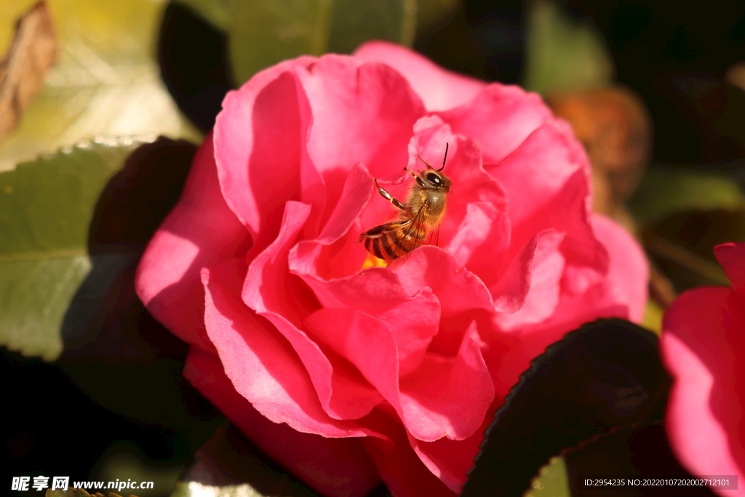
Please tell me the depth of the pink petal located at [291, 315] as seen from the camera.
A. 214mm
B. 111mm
B
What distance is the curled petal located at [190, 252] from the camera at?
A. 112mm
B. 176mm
A
